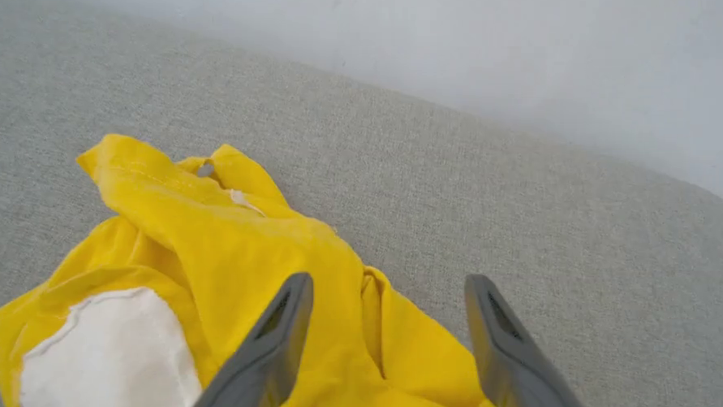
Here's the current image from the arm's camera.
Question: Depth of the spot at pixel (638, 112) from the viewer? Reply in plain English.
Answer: Close to 40.0 cm.

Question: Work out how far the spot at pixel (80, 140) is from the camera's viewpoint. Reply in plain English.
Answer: 23.9 cm.

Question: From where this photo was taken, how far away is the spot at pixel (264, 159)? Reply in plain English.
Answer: Estimated at 25.6 cm.

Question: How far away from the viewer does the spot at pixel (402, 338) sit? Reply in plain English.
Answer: The camera is 16.5 cm from the spot at pixel (402, 338).

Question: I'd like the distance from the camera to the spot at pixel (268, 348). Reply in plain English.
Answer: I'd estimate 8.2 cm.

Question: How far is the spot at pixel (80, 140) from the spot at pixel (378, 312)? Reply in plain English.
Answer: 19.9 cm

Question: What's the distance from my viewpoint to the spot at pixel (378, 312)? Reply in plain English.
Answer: Estimated at 17.1 cm.

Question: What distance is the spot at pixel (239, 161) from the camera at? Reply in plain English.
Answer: It's about 22.6 cm away.

